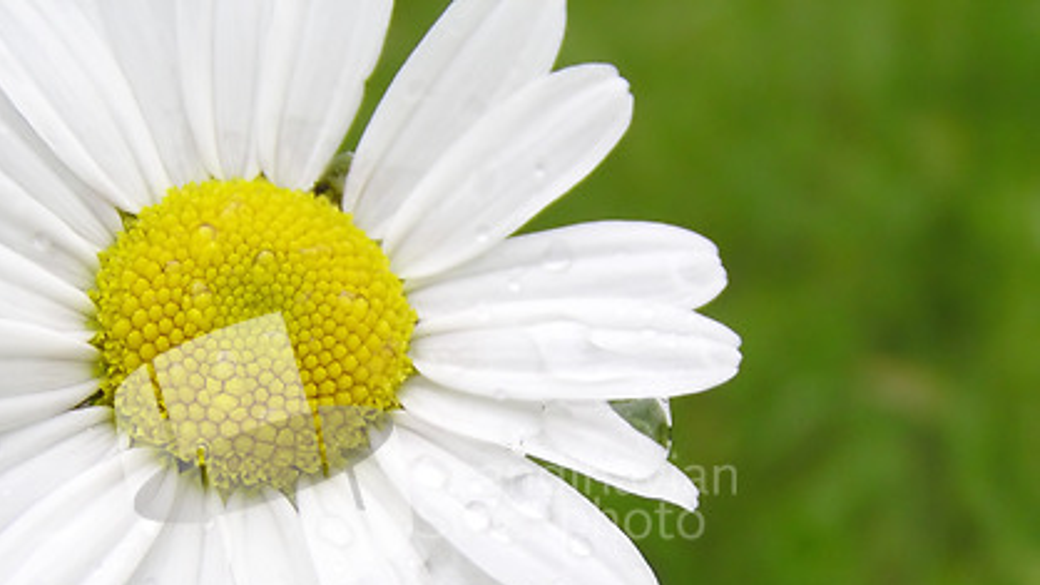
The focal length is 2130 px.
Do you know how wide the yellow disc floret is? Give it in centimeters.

1.5 centimetres

